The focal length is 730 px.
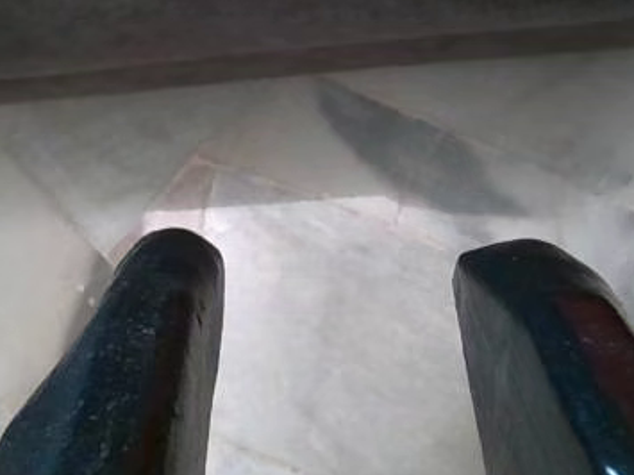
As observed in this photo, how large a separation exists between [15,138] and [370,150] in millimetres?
357

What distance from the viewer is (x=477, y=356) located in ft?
0.31

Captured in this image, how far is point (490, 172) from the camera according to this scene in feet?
2.22

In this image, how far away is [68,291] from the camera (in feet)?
2.26

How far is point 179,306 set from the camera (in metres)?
0.07

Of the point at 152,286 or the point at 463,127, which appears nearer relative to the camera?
the point at 152,286

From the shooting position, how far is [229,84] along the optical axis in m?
0.70

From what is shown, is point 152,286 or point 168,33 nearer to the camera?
point 152,286

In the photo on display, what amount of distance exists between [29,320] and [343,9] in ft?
1.58

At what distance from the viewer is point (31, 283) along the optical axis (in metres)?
0.69

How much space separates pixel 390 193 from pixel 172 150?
213 millimetres

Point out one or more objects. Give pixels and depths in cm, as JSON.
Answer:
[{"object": "floor", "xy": [390, 329], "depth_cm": 66.4}]

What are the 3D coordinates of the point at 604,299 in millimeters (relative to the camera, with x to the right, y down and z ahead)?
(30, 6, 76)

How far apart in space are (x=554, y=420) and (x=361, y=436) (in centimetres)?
60.8

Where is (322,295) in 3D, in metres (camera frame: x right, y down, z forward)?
(0.005, 0.054, 0.671)

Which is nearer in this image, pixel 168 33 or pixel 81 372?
pixel 81 372

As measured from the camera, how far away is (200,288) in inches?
3.23

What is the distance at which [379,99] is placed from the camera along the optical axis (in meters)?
0.69
